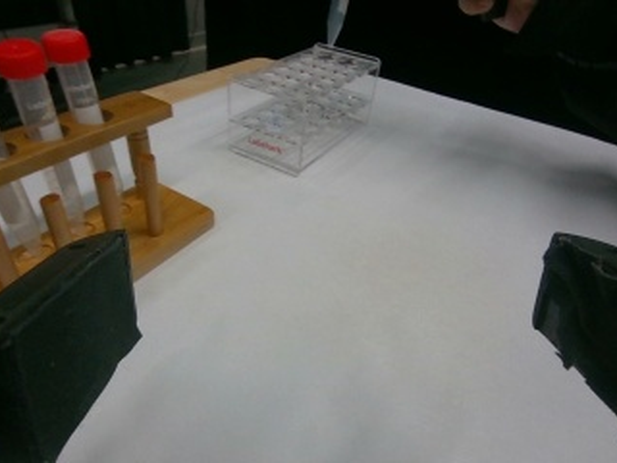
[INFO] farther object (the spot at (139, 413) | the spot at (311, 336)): the spot at (311, 336)
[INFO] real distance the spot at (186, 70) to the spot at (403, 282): 239.5 cm
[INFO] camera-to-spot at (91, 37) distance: 204.3 cm
